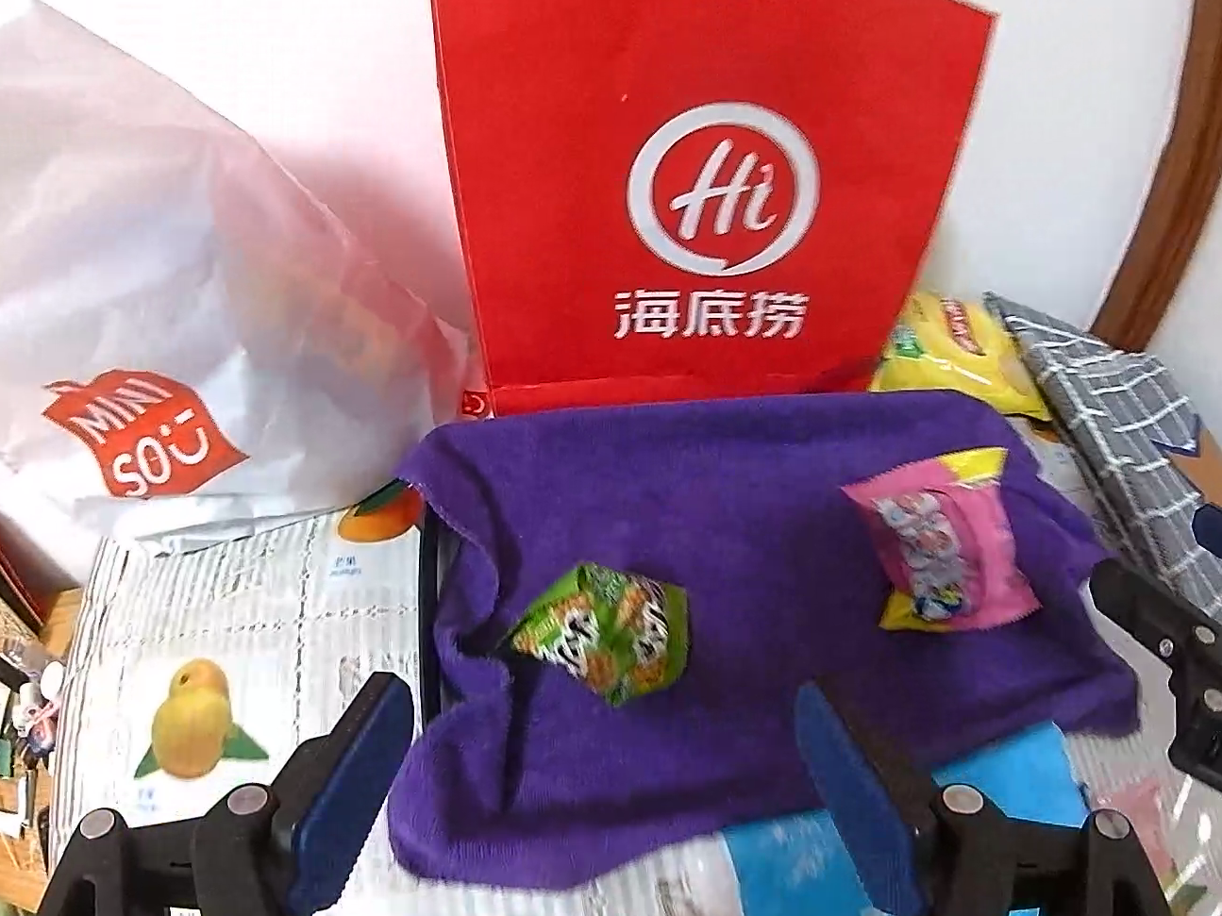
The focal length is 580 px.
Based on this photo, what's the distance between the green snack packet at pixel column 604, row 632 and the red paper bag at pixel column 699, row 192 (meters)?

About 0.185 m, straight-line.

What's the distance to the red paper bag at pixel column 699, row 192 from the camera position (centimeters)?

Estimated at 21.3 cm.

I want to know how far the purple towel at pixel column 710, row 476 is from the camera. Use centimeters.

31.3 cm, roughly.

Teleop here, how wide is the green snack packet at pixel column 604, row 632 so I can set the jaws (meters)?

The green snack packet at pixel column 604, row 632: about 0.047 m.

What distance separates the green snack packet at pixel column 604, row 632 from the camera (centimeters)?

The camera is 21.7 cm from the green snack packet at pixel column 604, row 632.

